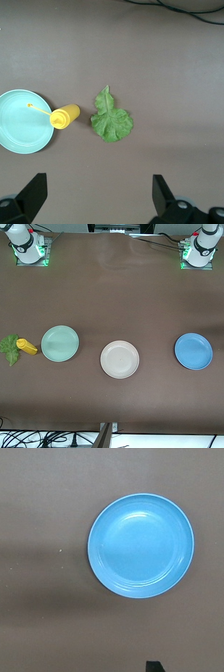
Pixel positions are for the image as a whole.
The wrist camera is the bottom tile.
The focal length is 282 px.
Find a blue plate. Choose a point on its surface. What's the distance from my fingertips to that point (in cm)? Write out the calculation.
Where the fingertips would meet: at (63, 666), depth ≈ 16.4 cm
Blue plate: at (140, 546), depth ≈ 54.0 cm
Ahead = object depth − fingertip depth = 54.0 − 16.4 = 37.6 cm
Right of the fingertips ≈ 12.3 cm
Down from the fingertips ≈ -8.8 cm
Distance = √(ahead² + right² + down²) = √(37.6² + 12.3² + (-8.8)²) = 40.5 cm
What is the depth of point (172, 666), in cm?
60.3
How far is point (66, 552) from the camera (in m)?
0.545
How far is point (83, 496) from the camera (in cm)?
52.5
